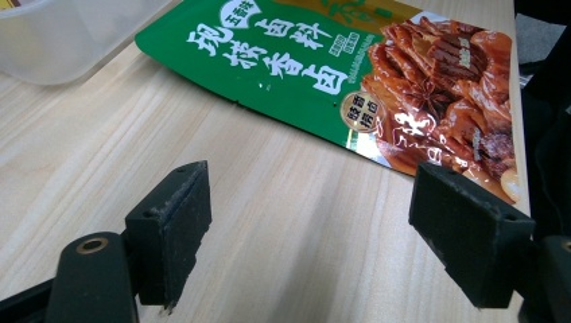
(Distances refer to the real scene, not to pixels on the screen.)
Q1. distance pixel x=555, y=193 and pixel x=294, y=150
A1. My estimate is 20.2 centimetres.

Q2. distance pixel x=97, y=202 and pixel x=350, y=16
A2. My estimate is 20.6 centimetres.

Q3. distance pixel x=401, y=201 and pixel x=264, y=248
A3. My estimate is 7.7 centimetres.

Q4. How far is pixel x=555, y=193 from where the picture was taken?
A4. About 21.3 centimetres.

